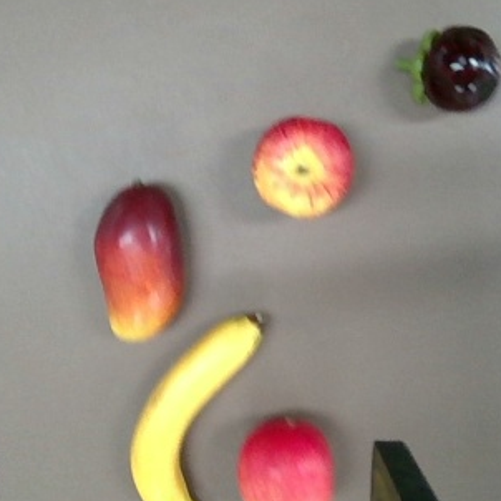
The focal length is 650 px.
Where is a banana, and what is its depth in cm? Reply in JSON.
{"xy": [229, 344], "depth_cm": 50.2}
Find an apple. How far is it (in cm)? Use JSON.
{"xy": [304, 156], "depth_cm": 45.4}
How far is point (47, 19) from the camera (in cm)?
52.5
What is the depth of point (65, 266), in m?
0.542
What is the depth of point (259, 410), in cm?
54.0
